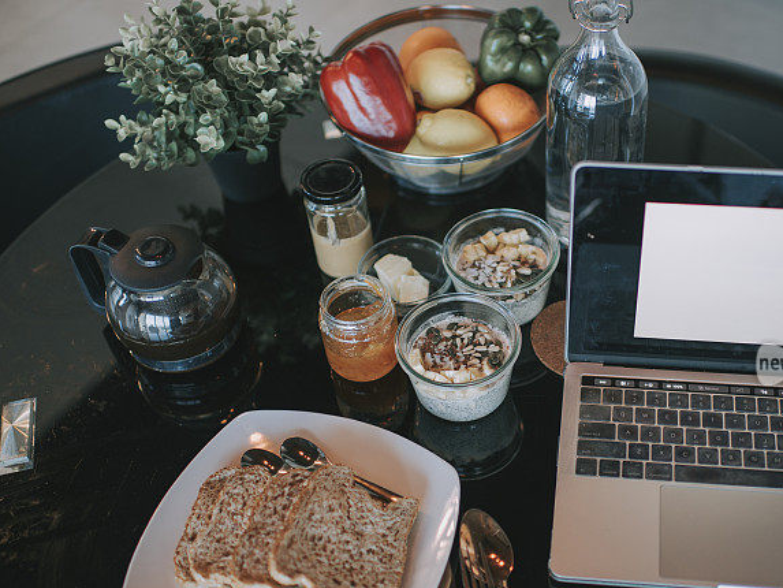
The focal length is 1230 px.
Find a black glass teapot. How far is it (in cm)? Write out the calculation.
Pixel: (160, 294)
Edge pixels: (82, 238), (230, 345)
Apparent span = sqrt((230 - 82)^2 + (345 - 238)^2) = 183 px
Actual span ≈ 14.9 cm
Depth = focal length * actual span / apparent span = 1230 * 14.9 / 183 = 100.1 cm
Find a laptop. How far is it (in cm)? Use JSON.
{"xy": [750, 384], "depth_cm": 99.5}
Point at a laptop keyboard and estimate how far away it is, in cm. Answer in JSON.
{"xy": [744, 436], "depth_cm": 97.0}
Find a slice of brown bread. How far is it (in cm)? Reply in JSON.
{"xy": [346, 549], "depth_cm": 87.9}
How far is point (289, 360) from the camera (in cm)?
107.3
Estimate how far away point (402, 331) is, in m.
1.002
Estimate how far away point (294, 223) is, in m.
1.187
